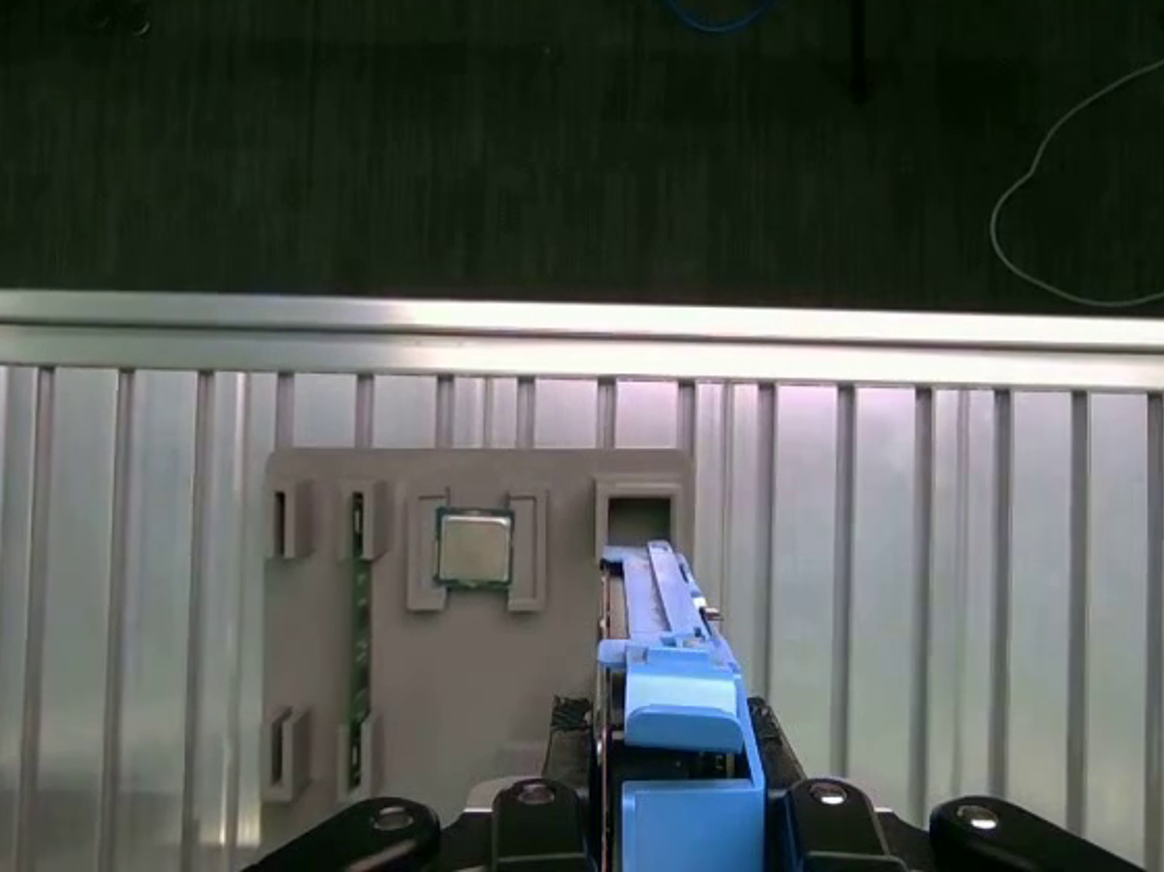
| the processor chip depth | 382 mm. |
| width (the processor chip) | 34 mm. |
